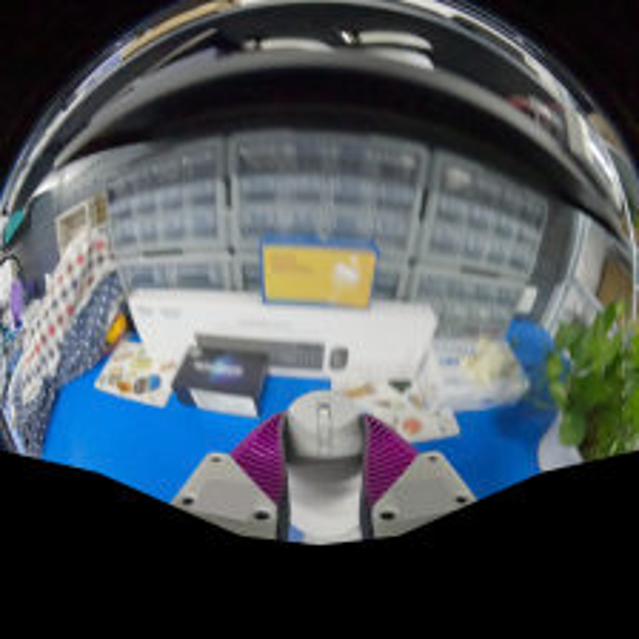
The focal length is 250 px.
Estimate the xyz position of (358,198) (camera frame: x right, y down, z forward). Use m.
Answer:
(0.053, -0.169, 0.319)

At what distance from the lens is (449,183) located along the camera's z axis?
290 mm

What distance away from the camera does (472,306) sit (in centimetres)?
41.5

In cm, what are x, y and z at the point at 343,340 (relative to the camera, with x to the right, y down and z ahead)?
(3.6, 3.4, 37.9)

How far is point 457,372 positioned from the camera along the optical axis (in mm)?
355

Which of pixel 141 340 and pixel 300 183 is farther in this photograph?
pixel 141 340

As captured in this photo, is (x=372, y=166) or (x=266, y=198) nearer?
(x=372, y=166)

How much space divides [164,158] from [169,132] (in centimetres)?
22.3

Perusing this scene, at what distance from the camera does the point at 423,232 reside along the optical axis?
33.9 cm

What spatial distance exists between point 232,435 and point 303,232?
31.6 centimetres

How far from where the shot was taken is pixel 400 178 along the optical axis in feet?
0.968

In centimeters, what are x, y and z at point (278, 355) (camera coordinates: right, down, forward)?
(-6.8, 5.9, 39.8)

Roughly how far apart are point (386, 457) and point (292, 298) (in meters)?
0.267

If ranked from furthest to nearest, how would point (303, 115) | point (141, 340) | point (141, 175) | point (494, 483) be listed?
point (141, 340) > point (303, 115) > point (141, 175) > point (494, 483)

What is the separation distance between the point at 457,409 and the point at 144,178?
0.668 m

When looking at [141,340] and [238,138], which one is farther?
[141,340]

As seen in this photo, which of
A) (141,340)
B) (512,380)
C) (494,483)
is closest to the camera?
(494,483)

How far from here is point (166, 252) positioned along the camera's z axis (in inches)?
14.57

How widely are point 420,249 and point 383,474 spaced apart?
346 millimetres

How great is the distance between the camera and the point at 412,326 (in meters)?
0.364

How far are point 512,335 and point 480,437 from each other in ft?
1.338

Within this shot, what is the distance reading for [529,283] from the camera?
531mm

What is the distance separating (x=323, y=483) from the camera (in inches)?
4.85
